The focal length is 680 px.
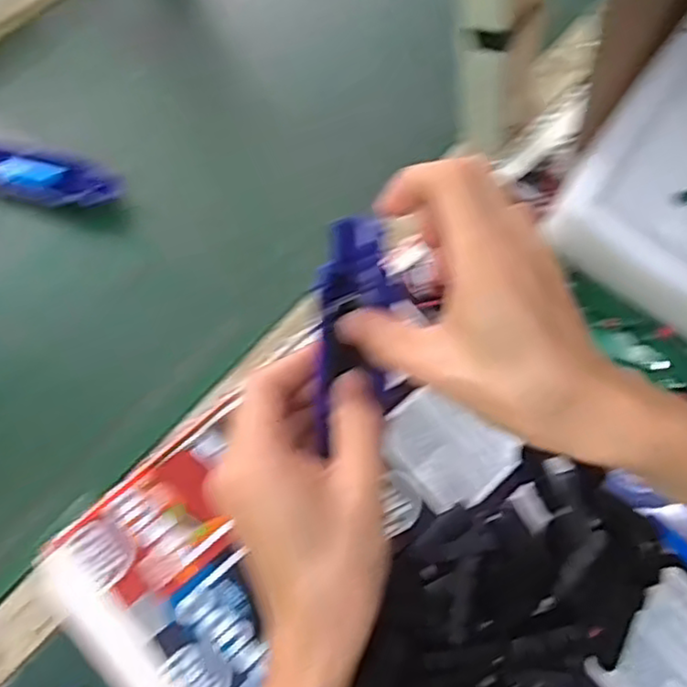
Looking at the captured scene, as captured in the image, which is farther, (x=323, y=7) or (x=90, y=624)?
(x=323, y=7)

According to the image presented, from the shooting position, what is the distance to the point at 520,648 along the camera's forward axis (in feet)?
1.204

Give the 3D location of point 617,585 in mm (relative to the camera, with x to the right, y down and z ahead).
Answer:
(160, 139, 370)

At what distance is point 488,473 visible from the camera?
16.89 inches

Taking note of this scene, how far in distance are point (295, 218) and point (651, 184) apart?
1.084 feet

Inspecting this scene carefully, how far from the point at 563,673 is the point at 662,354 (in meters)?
0.204

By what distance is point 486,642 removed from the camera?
1.218ft

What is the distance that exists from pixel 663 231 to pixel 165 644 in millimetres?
397

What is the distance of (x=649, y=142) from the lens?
43.4 cm

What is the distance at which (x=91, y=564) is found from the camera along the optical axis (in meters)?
0.451

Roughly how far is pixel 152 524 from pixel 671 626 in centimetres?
32.3

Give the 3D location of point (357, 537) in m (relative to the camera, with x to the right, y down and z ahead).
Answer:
(0.010, 0.083, 0.302)

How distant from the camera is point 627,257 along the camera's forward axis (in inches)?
15.48

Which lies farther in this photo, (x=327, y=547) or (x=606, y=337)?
(x=606, y=337)

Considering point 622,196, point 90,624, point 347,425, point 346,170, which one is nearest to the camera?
point 347,425

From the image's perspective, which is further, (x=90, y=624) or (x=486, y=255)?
(x=90, y=624)

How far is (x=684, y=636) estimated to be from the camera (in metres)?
0.369

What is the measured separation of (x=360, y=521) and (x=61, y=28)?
1.959 feet

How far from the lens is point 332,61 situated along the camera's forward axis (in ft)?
2.265

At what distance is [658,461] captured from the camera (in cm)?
27.0

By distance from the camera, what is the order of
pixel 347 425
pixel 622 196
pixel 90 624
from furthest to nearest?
1. pixel 90 624
2. pixel 622 196
3. pixel 347 425

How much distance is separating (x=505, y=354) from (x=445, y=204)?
67 millimetres

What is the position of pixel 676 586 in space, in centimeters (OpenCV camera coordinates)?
(20.2, 14.6, 37.8)
